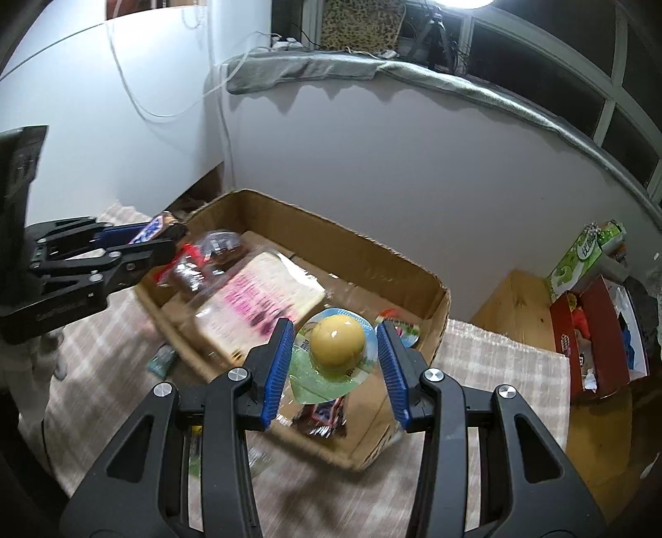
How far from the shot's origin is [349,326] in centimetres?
10.9

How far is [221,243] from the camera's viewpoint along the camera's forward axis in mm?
242

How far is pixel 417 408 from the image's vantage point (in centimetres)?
6.4

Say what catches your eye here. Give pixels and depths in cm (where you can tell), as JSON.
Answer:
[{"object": "yellow jelly cup", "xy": [337, 350], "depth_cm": 10.1}, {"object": "dark snack packet", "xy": [209, 257], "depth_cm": 22.6}, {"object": "red box", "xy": [596, 330]}, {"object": "bread bag", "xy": [255, 306], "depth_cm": 20.4}, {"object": "green tissue pack", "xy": [579, 257]}]

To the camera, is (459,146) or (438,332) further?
(459,146)

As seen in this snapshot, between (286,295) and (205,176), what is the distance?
2.346 ft

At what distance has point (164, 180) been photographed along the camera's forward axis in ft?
1.732

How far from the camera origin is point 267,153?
2.176 ft

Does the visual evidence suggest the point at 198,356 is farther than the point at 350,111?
No

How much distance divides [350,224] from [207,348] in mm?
608

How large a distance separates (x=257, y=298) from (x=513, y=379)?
0.274m

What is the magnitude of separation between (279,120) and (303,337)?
0.622m

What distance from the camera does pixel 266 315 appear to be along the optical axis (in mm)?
203

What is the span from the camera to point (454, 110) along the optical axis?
0.426 meters

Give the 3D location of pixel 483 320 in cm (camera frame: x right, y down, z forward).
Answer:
(51.0, 19.7, 73.9)

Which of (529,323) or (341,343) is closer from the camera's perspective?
(341,343)

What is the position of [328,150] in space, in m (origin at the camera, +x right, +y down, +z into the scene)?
(-0.010, -0.279, 0.601)

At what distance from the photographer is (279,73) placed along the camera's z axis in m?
0.474
